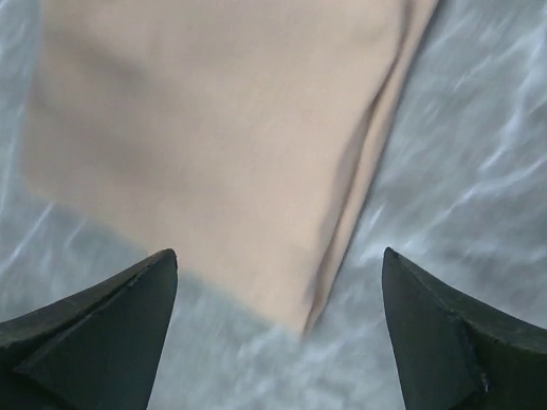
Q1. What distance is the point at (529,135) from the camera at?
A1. Around 8.5in.

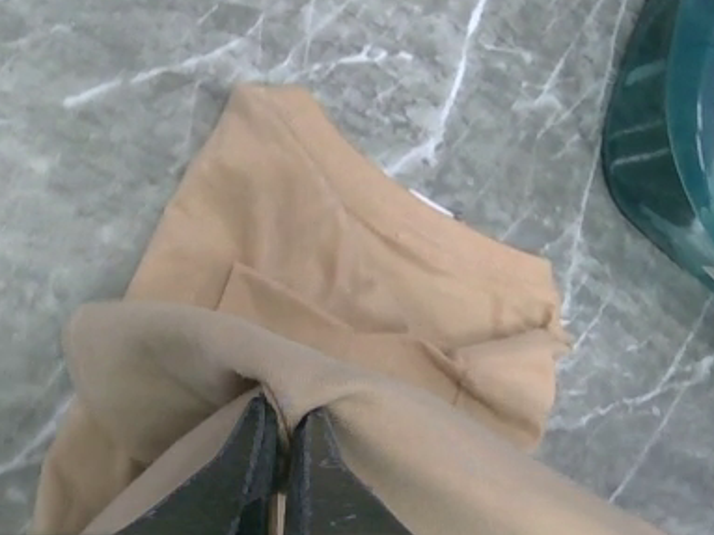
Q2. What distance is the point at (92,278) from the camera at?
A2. Around 11.5in.

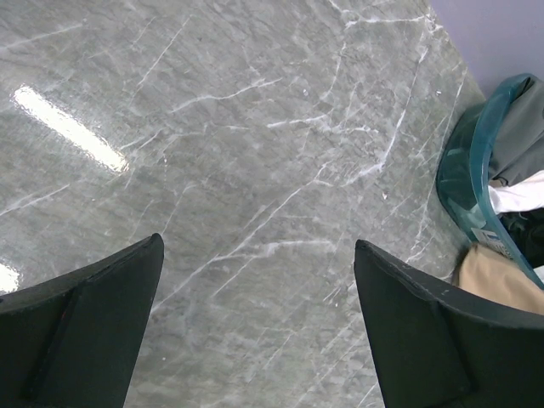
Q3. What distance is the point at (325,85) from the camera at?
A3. Around 15.5in.

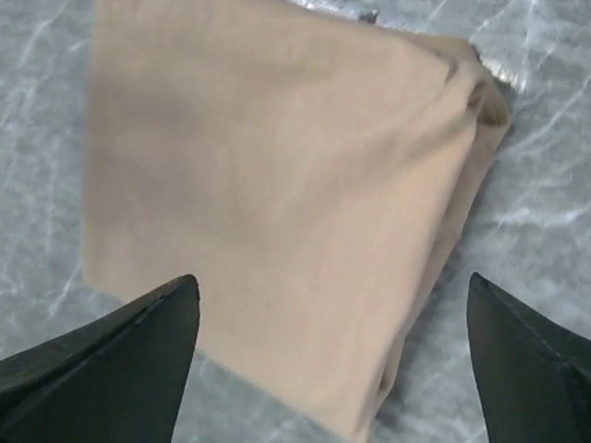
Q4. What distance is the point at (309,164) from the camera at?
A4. Around 11.7in.

